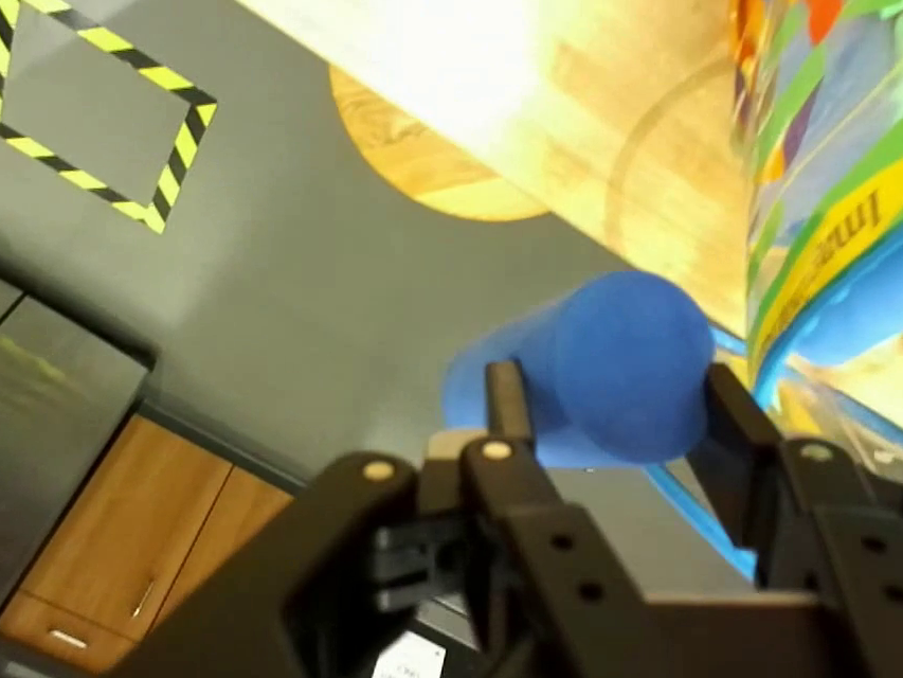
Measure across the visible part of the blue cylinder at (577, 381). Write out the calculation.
Physical size ≈ 3.8 cm
Edges: (573, 468), (583, 284)
Size in pixels = √((583 - 573)² + (468 - 284)²) = 184 px
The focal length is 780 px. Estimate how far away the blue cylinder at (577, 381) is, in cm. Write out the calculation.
Distance from the camera = focal length · physical size / size in pixels = 780 · 3.8 / 184 = 16.1 cm
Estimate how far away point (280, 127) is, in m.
1.689
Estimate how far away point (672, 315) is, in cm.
15.6
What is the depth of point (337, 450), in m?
2.497
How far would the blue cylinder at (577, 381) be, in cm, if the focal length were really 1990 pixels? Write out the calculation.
Distance from the camera = focal length · physical size / size in pixels = 1990 · 3.8 / 184 = 41.1 cm
